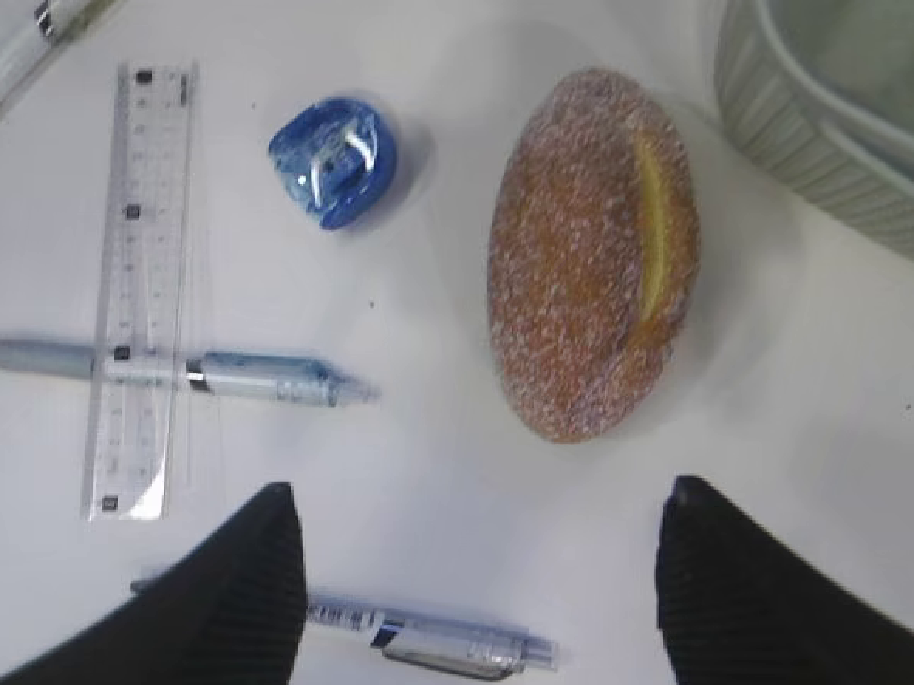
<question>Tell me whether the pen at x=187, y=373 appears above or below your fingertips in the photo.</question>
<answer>In the photo, the pen at x=187, y=373 is above the fingertips.</answer>
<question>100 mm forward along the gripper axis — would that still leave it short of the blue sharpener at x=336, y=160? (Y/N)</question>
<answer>Y</answer>
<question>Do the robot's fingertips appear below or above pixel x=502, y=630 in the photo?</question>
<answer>The robot's fingertips appear above pixel x=502, y=630 in the photo.</answer>
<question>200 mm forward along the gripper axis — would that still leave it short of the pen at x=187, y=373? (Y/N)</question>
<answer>N</answer>
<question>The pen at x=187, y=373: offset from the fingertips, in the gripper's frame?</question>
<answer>The TCP reaches the pen at x=187, y=373 after a tool-frame translation of 9.8 cm to the left, 4.8 cm down and 14.2 cm forward.</answer>
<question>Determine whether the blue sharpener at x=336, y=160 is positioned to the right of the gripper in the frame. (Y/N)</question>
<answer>N</answer>
